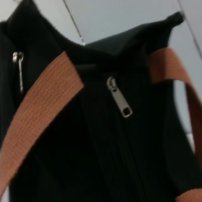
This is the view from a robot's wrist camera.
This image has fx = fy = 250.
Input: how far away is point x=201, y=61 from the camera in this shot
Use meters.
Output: 0.496 meters
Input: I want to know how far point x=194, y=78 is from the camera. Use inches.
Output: 20.6 inches
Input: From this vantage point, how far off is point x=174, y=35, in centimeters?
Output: 52.4 centimeters
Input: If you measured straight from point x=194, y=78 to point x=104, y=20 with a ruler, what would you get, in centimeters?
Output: 28.6 centimeters
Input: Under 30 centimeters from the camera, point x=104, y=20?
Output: Nope
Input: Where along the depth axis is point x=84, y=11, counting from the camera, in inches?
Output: 28.4 inches
